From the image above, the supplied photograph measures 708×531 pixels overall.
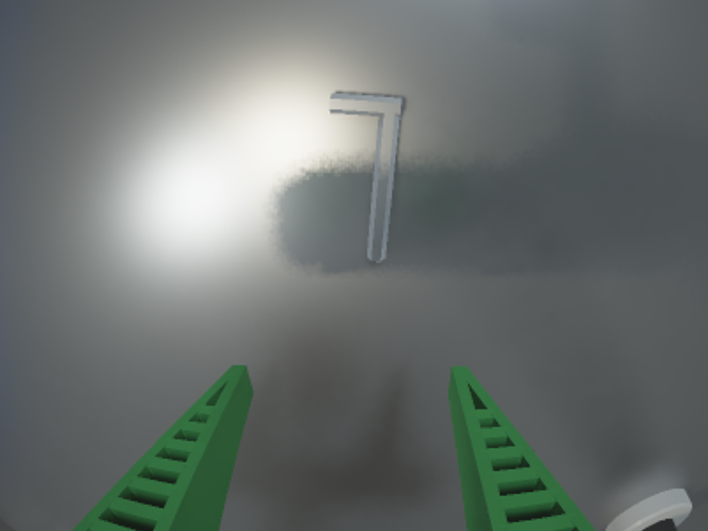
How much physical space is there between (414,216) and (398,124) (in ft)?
0.115

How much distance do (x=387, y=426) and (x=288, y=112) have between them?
160 mm

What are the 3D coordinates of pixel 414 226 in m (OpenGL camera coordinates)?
(0.022, 0.015, -0.146)

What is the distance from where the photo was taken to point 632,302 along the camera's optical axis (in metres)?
0.152

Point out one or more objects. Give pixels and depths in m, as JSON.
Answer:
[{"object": "hex key", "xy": [382, 159], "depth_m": 0.129}]

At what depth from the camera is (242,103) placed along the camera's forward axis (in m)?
0.130

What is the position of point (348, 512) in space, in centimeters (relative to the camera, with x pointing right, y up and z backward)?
(-0.7, -18.0, -25.1)

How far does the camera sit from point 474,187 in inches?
5.39

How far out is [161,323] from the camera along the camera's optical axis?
180 millimetres

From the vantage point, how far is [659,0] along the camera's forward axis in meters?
0.092

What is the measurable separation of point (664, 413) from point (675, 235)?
13.3 centimetres

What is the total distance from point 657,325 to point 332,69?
0.189 meters

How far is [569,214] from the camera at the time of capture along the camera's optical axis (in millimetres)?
137

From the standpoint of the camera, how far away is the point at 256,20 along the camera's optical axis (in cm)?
11.6

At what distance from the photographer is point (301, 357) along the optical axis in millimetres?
181

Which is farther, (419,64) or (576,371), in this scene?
(576,371)
